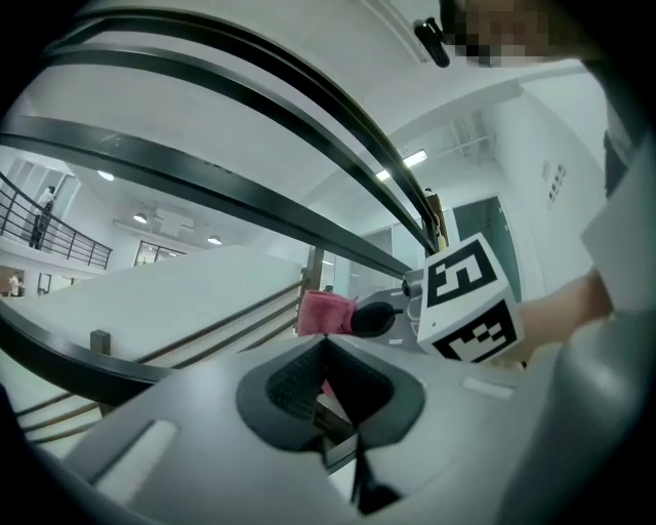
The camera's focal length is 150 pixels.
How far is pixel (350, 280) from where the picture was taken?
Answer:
3.71m
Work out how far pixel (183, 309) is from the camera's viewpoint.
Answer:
0.95m
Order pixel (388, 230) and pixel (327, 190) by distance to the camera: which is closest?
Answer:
pixel (327, 190)
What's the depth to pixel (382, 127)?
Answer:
1.17m
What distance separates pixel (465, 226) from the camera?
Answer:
2.04m
